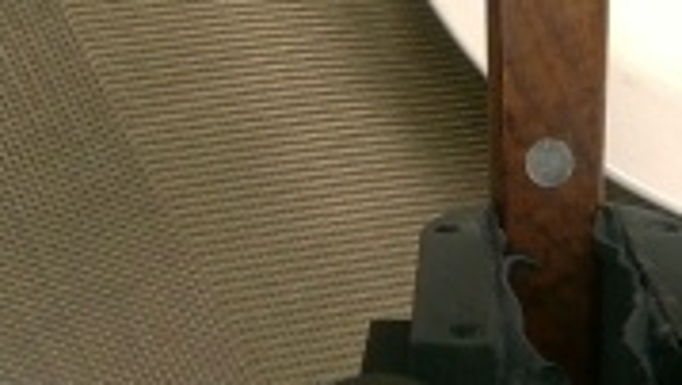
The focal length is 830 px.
Q1. By what amount is the woven placemat at (131, 154) deeper than the brown wooden handle at (542, 20)? A rough figure will do.
A1. Approximately 122 mm.

Q2. What's the distance to the spot at pixel (154, 89) from the camera position? A rough figure will do.
A2. Estimated at 217 mm.

Q3. Depth check: which is nearer the camera, the spot at pixel (581, 234) or the spot at pixel (62, 283)?
A3. The spot at pixel (581, 234) is nearer.

